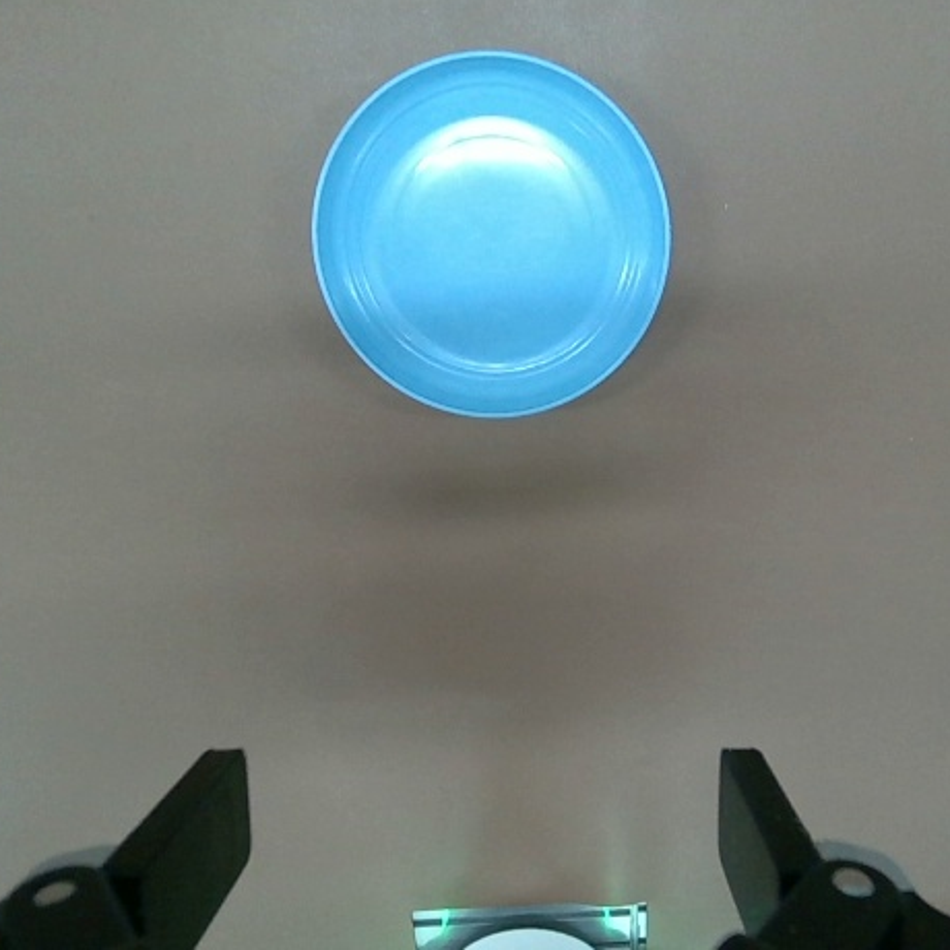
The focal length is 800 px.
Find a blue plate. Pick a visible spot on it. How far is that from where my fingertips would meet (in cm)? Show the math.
Where the fingertips would meet: pixel (487, 766), depth ≈ 16.4 cm
Blue plate: pixel (492, 217), depth ≈ 45.5 cm
Ahead = object depth - fingertip depth = 45.5 - 16.4 = 29.1 cm
Right of the fingertips ≈ -1.5 cm
Down from the fingertips ≈ -20.2 cm
Total distance = √(ahead² + right² + down²) = √(29.1² + (-1.5)² + (-20.2)²) = 35.5 cm
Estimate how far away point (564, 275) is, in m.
0.467
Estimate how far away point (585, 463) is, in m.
0.514
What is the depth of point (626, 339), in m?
0.463
